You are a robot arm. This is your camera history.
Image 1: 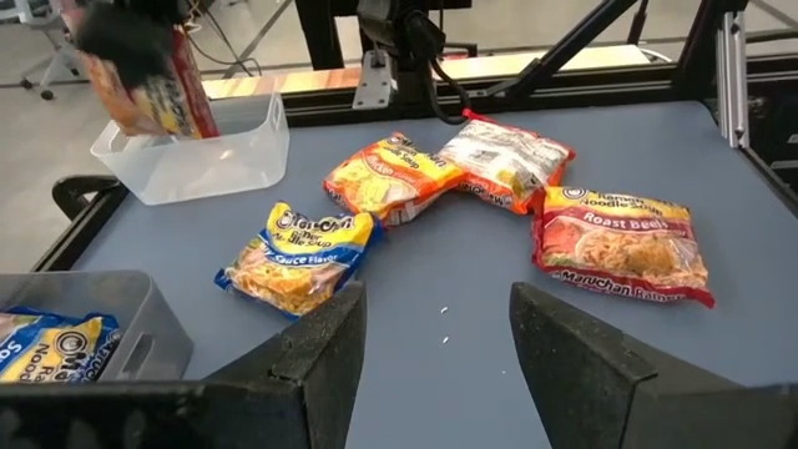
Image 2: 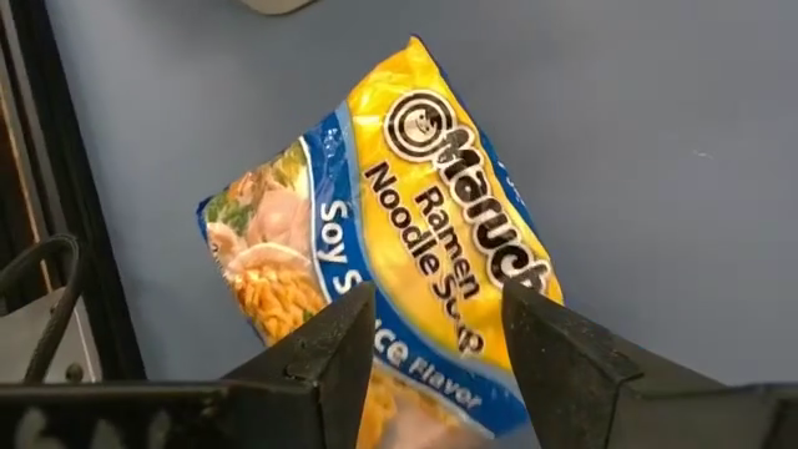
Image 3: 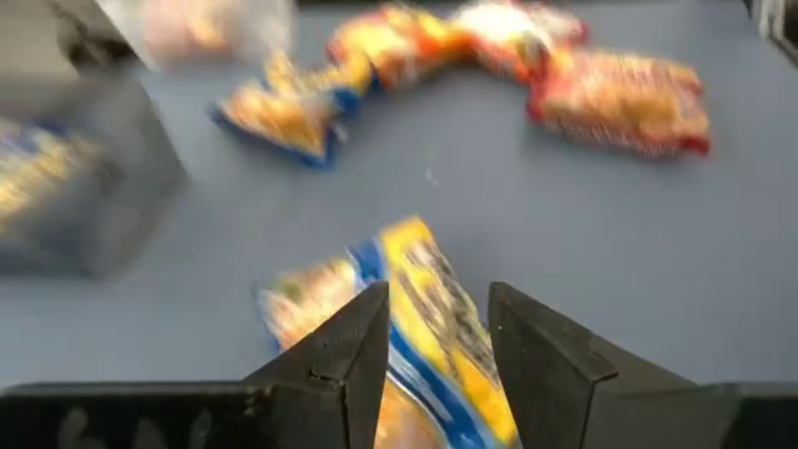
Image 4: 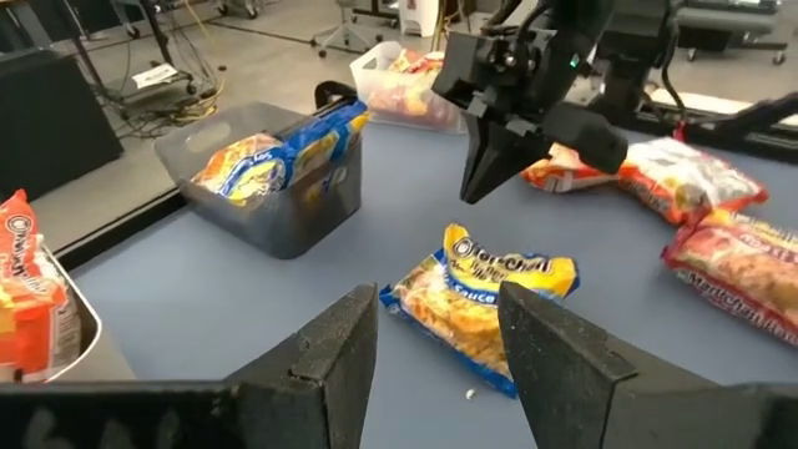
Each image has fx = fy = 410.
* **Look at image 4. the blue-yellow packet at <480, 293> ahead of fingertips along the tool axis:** 167 millimeters.
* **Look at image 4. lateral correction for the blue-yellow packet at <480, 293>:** Right.
